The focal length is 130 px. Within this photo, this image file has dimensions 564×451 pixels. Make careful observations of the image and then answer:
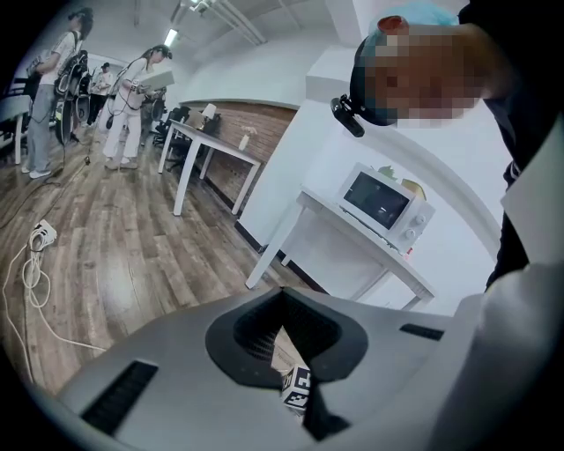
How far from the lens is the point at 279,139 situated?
1.315 m

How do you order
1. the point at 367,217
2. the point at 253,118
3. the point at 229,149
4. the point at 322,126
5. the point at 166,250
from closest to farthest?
1. the point at 367,217
2. the point at 166,250
3. the point at 322,126
4. the point at 229,149
5. the point at 253,118

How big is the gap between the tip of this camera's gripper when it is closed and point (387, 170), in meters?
0.861

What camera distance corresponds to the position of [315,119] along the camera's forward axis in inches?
35.74

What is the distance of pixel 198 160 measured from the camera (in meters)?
2.221

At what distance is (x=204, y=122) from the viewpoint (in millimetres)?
1424

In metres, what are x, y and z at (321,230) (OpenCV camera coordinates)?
(0.348, 0.058, 1.121)

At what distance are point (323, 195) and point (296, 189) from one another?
0.830 feet

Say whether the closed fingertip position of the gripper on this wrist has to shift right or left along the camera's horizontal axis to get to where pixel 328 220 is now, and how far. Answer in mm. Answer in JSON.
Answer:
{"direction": "right", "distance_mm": 203}

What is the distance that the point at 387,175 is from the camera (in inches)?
24.11

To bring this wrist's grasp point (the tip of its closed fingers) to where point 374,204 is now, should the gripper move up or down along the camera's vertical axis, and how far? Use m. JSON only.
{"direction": "up", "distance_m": 0.141}

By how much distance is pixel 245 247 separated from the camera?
1.248 meters

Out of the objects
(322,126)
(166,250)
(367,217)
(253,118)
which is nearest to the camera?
(367,217)

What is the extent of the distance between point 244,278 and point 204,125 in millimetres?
2025

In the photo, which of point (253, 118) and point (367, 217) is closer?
point (367, 217)

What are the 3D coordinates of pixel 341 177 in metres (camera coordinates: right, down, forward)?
(0.503, -0.386, 1.016)

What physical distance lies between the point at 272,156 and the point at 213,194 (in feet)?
3.918

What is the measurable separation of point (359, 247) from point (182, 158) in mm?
2928

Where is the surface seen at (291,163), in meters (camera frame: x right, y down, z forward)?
(0.085, -0.504, 1.046)

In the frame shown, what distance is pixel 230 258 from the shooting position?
1.024 m

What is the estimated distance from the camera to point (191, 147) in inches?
32.48

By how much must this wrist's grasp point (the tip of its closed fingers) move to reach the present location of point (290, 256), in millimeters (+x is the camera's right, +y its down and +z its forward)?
(84, 275, 1176)

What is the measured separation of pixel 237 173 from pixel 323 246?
140.9 centimetres

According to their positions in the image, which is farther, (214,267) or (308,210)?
(308,210)

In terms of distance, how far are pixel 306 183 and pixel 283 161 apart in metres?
0.281

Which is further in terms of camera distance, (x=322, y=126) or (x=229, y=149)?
(x=229, y=149)

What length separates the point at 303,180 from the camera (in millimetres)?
1006
